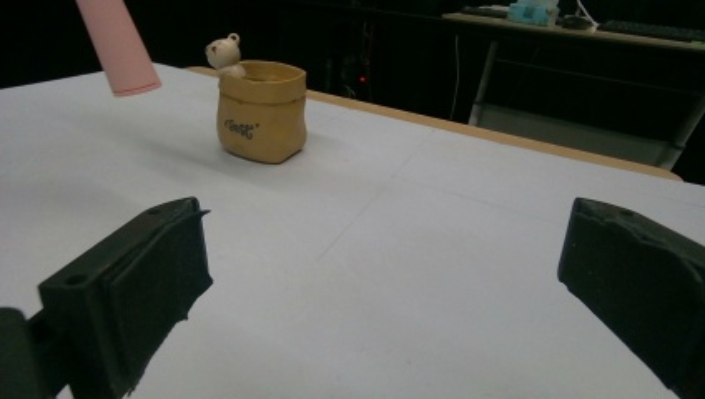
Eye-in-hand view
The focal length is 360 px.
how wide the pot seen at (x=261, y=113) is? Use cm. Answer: 8 cm.
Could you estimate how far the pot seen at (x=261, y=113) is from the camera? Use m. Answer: 0.31 m.
